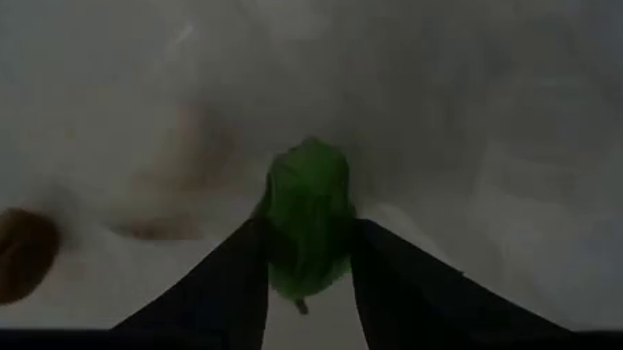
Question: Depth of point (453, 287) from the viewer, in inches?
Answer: About 2.9 in

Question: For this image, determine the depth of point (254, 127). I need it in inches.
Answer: About 4.4 in

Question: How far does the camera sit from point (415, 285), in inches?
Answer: About 2.9 in

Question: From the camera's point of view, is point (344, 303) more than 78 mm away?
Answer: Yes

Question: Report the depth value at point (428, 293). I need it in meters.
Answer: About 0.070 m

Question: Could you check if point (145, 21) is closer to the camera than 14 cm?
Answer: Yes

